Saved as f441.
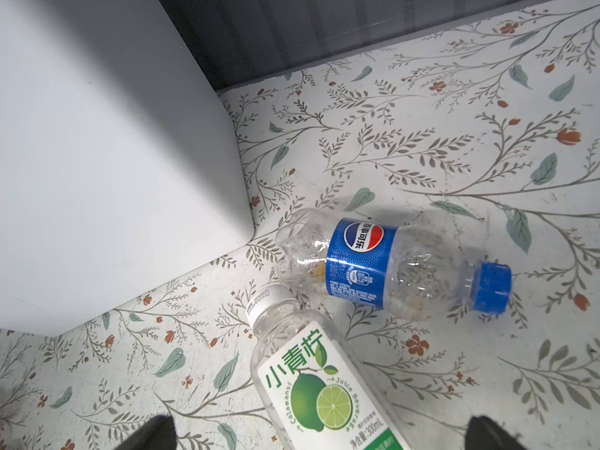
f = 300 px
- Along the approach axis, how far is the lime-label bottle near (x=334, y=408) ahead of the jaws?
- 6.2 cm.
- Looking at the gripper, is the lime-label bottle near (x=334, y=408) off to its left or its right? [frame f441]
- Right.
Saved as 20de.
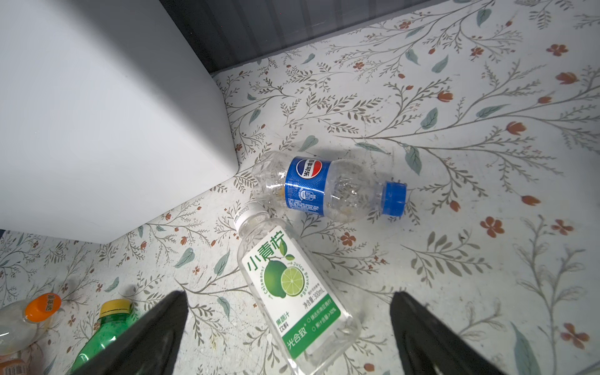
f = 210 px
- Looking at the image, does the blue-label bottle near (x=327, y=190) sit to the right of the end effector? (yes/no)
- Yes.
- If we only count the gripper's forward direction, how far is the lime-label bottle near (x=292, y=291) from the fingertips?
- 6.4 cm.
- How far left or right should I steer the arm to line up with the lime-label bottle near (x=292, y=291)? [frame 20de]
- Right 0.5 cm.
